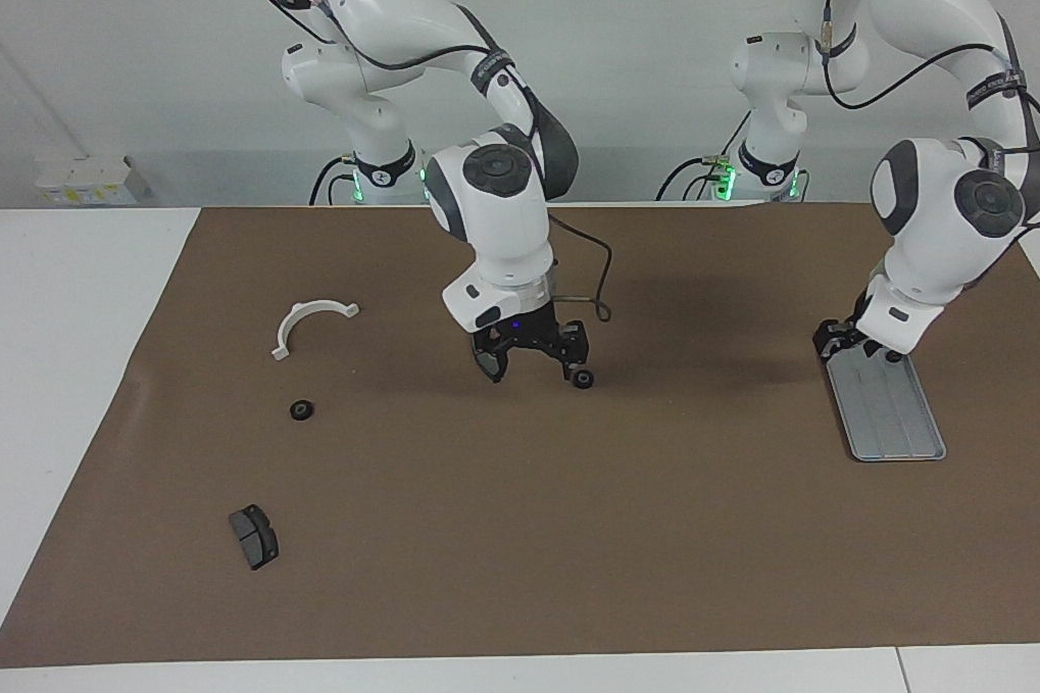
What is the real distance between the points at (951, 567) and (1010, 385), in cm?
34.7
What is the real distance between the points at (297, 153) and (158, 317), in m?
0.960
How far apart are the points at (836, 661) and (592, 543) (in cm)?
33.4
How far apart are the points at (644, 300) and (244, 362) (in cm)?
67.3
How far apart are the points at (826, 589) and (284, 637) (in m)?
0.697
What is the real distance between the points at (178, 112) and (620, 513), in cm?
168.9
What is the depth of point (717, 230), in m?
1.215
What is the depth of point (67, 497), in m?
0.877
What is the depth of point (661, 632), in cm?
79.3
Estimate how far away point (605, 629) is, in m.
0.795
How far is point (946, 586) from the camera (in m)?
0.836
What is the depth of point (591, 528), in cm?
87.1
